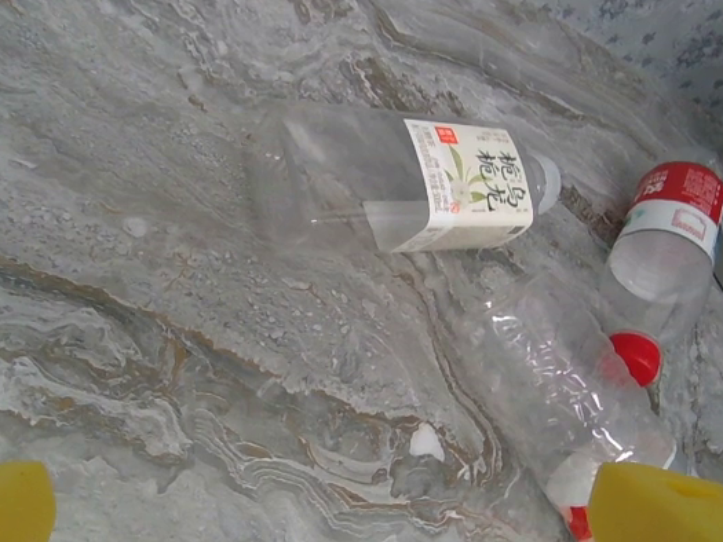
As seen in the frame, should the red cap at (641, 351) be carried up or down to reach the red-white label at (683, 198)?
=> up
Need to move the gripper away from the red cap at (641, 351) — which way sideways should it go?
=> left
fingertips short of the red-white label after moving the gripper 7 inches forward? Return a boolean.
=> true
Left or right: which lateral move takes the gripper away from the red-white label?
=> left
